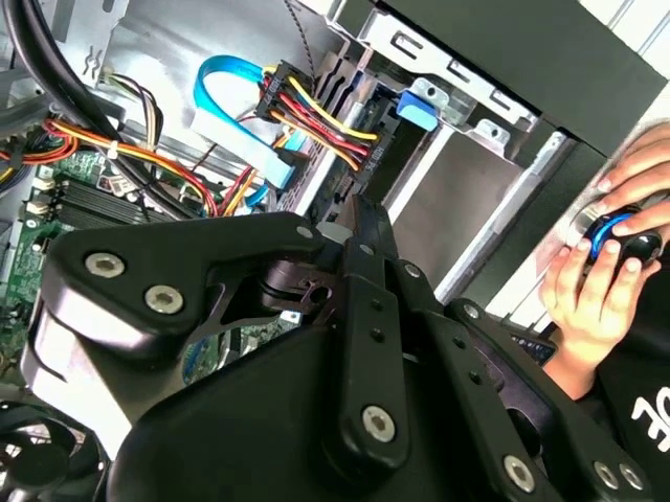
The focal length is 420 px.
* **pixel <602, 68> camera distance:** 158 millimetres.
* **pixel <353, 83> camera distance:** 208 millimetres.
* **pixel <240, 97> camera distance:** 305 millimetres.
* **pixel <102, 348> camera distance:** 69 millimetres.
